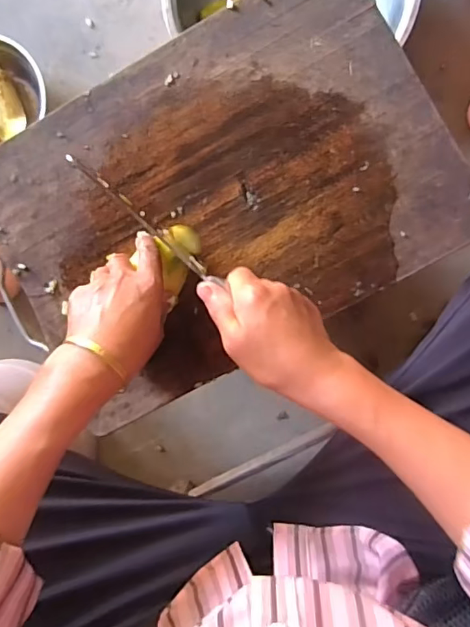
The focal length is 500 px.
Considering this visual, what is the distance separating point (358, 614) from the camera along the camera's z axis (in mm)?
296

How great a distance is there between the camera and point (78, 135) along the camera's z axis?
19.20 inches

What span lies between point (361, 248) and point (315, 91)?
0.523ft

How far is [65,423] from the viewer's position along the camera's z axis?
34.3 cm

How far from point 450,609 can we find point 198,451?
55.1 centimetres

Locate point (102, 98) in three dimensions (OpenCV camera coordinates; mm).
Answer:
(-133, -219, 481)

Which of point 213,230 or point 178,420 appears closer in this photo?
point 213,230

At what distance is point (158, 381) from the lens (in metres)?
0.507

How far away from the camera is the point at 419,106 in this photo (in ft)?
1.504

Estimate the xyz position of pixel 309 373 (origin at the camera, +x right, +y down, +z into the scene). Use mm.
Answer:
(52, 40, 356)

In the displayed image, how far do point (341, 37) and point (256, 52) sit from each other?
83 millimetres

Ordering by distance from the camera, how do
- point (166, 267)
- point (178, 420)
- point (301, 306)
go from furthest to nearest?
point (178, 420)
point (166, 267)
point (301, 306)

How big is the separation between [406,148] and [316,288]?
0.159 m

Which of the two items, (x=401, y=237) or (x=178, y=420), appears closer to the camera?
(x=401, y=237)

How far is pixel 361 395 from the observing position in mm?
349

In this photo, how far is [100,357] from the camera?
1.177ft

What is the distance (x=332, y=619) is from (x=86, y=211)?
396mm

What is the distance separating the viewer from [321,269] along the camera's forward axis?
0.481 metres

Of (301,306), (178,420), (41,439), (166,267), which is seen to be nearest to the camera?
(41,439)

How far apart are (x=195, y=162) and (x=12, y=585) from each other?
368 millimetres

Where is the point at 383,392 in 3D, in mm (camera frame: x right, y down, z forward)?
(103, 52, 355)

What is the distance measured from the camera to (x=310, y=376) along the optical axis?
14.02 inches
